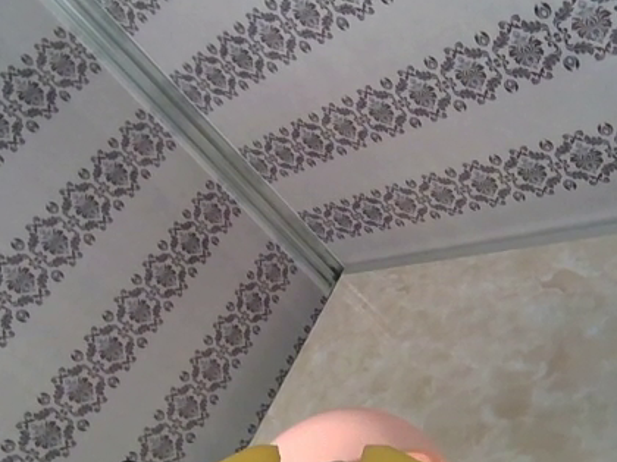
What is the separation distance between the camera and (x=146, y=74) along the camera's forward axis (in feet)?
2.573

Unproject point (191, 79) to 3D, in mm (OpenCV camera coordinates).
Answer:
(-154, -199, 775)

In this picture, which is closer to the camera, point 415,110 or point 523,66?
point 523,66

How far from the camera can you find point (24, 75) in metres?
0.700

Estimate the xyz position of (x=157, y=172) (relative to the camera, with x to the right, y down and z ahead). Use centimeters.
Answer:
(-20.4, -7.9, 79.3)

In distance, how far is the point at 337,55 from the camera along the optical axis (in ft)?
2.078

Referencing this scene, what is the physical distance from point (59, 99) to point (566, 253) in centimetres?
62.0

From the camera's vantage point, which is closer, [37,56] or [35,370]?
[35,370]

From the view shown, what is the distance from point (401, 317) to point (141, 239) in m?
0.352

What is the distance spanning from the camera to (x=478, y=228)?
72.7 centimetres

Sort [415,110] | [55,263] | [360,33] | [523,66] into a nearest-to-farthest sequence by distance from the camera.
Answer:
[523,66] → [360,33] → [415,110] → [55,263]

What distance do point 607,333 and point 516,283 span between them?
5.12 inches

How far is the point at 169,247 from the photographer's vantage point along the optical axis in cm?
78.7

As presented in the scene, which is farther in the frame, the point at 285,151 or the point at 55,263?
the point at 285,151

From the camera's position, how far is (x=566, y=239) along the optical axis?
628 mm

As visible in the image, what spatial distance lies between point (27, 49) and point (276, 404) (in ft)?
1.775

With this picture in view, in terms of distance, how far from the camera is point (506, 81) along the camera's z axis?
0.561 m

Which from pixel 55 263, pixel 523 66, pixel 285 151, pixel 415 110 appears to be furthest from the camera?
pixel 285 151

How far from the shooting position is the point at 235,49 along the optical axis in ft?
2.291

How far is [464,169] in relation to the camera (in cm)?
66.7

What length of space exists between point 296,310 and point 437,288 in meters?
0.273

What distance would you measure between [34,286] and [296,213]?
0.384 m

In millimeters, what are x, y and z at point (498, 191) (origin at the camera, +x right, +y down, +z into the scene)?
(220, -45, 667)
